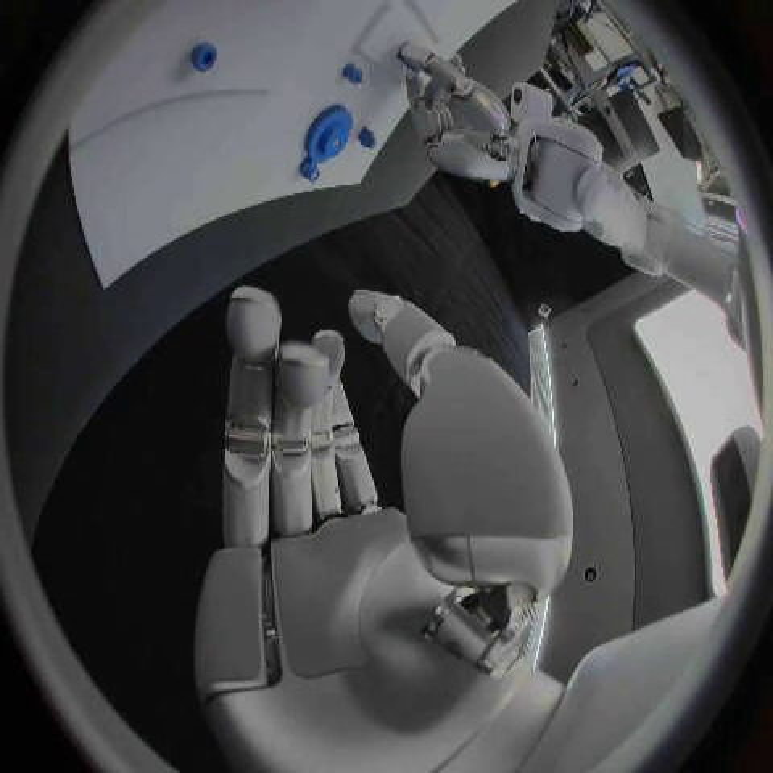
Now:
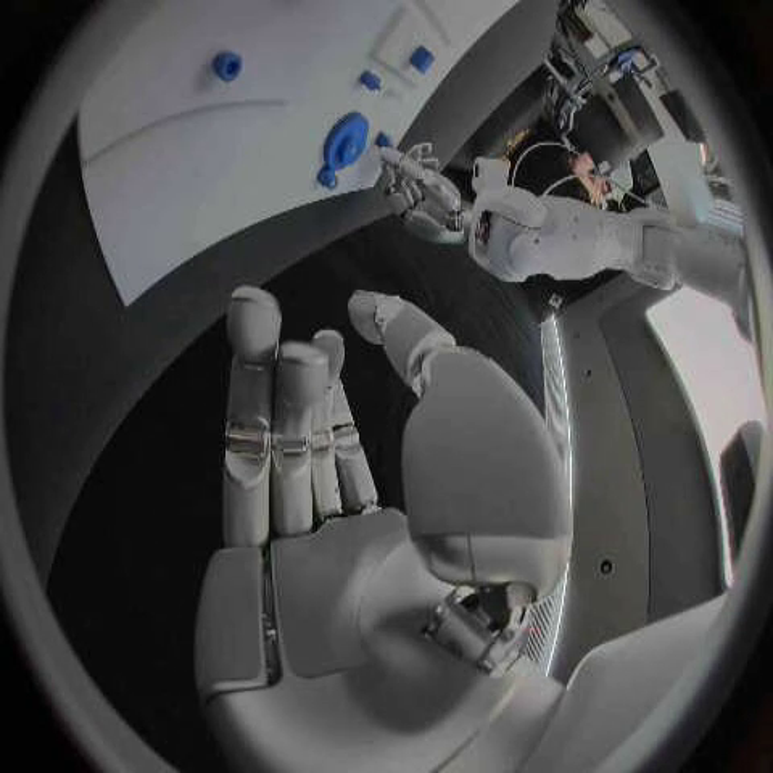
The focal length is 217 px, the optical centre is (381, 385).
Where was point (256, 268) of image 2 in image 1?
[238, 257]
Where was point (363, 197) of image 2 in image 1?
[348, 193]
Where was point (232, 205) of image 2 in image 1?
[212, 192]
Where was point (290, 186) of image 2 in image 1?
[271, 176]
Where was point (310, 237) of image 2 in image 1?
[293, 230]
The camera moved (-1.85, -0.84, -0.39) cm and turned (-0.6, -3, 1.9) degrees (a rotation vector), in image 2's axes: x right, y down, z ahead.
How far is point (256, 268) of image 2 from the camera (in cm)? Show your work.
Same point in image 1: (238, 257)
Lens distortion: too large to triangulate
Estimated depth ≈ 26.6 cm
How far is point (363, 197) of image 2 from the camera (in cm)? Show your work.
Same point in image 1: (348, 193)
Lens distortion: too large to triangulate
Estimated depth ≈ 37.2 cm
